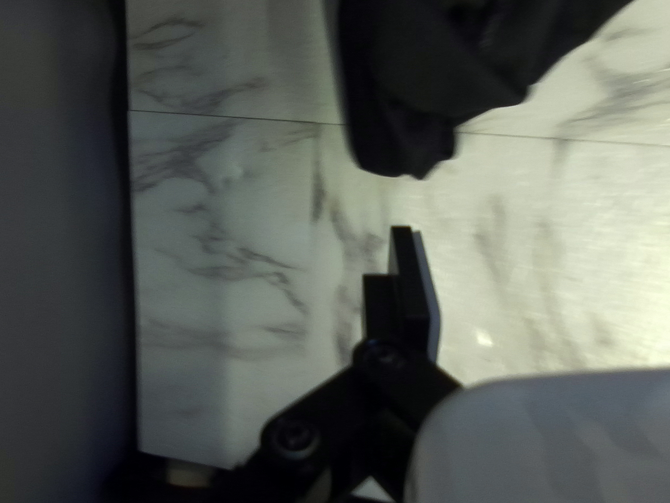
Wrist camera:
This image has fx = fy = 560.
what's the real distance the surface at x=268, y=244 to the surface at x=473, y=381
Reply in plain English.
Answer:
I get 0.194 m.
Let me know the depth of the surface at x=473, y=381. Reply in plain English.
Answer:
Approximately 0.432 m.
Find the distance between the surface at x=593, y=52 and the surface at x=14, y=162. Reply in plain English.
Answer:
Estimated: 0.392 m.
Tell me how far into the scene the surface at x=510, y=365 sits, measured from the camera. Reply in plain English.
Answer:
Approximately 0.423 m.
I want the one farther from the camera, the surface at x=268, y=244 or the surface at x=14, y=162. Reply in plain English.
Answer:
The surface at x=268, y=244 is further away.
If I'm looking through this camera, how far away is the surface at x=395, y=57? Reply in plain English.
Answer:
0.336 m.
